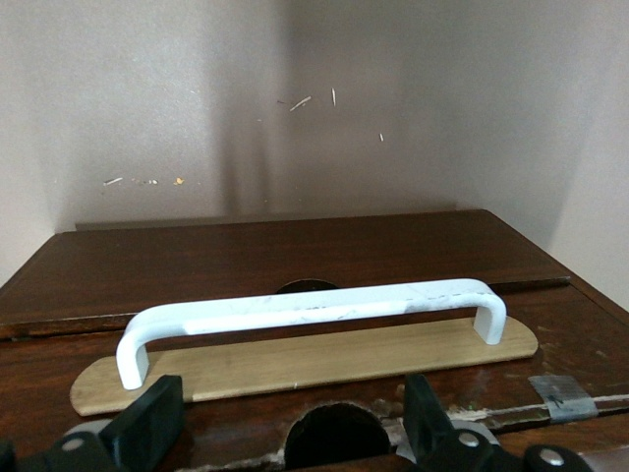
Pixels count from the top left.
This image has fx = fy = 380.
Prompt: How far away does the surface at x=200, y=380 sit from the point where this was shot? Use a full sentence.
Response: The distance from the camera to the surface at x=200, y=380 is 155mm.

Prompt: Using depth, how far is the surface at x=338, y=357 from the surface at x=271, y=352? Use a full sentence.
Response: A string stretched from the surface at x=338, y=357 to the surface at x=271, y=352 would measure 30mm.

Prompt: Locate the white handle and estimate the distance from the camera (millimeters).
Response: x=315, y=313, 151mm

